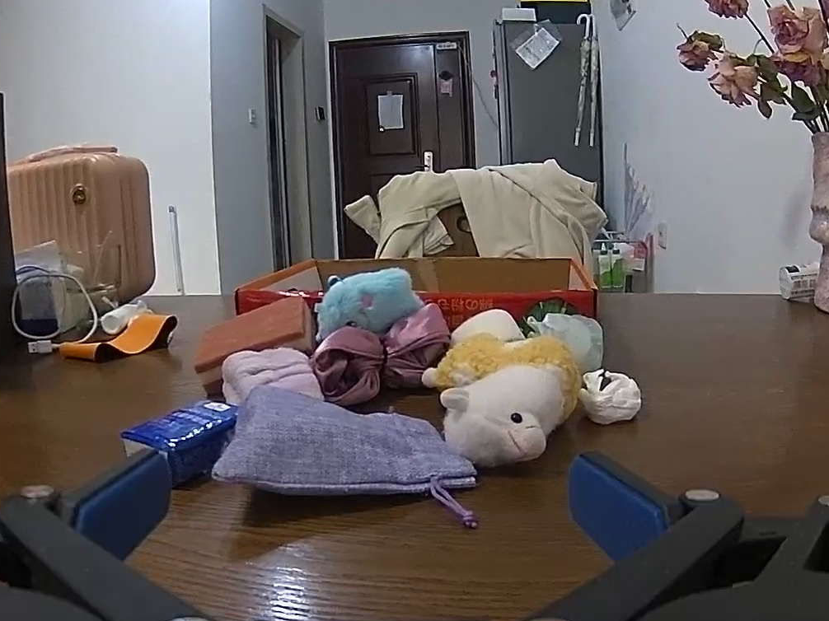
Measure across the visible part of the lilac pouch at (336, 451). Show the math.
True size ≈ 13.4 cm
Edges: (235, 431), (475, 479)
Size in pixels = √((475 − 235)² + (479 − 431)²) = 245 px
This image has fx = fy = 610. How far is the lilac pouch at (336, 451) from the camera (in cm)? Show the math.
Distance = focal length × true size / size in pixels = 610 × 13.4 / 245 = 33.4 cm
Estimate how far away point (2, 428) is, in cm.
42.0
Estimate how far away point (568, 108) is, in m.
3.05
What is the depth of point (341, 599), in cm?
23.4
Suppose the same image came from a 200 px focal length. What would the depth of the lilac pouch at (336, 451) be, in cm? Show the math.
Distance = focal length × true size / size in pixels = 200 × 13.4 / 245 = 10.9 cm
